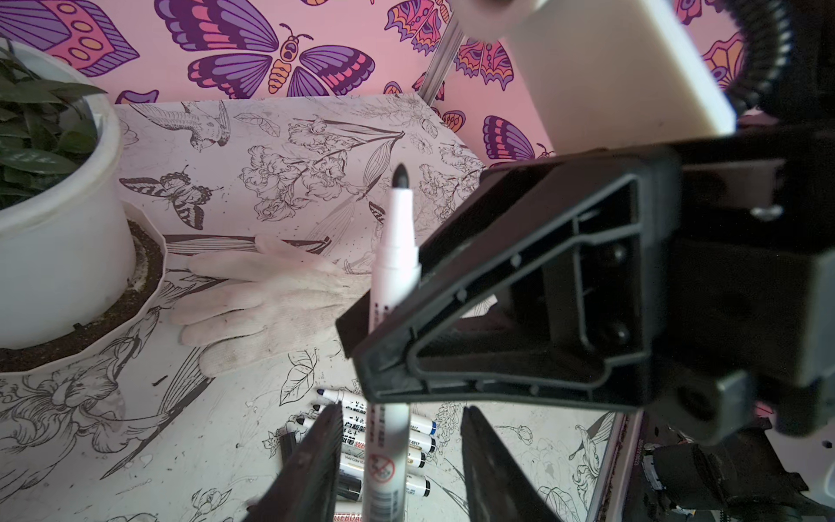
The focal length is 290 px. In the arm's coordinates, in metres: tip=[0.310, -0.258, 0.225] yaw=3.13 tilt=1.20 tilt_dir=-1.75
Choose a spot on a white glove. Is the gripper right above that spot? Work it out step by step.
White glove: at (272, 308)
Spot straight below the gripper: (404, 421)
Offset right in the image ≈ -0.064 m
Offset up in the image ≈ 0.135 m
Image right, in the arm's axes = (cos(yaw), sin(yaw)) = (cos(3.13), sin(3.13)) = (-1.000, 0.012)
Image up, in the arm's axes = (-sin(yaw), cos(yaw)) = (-0.012, -1.000)
Move = offset right × image right + offset up × image up = -0.064 × (-1.000, 0.012) + 0.135 × (-0.012, -1.000) = (0.062, -0.136) m
Goal = tip + move = (0.310, -0.258) + (0.062, -0.136) = (0.372, -0.394) m
Distance to move = √(0.062² + (-0.136)²) = 0.149 m
Lined up (within 0.02 m)? 0.149 ≥ 0.02, so no
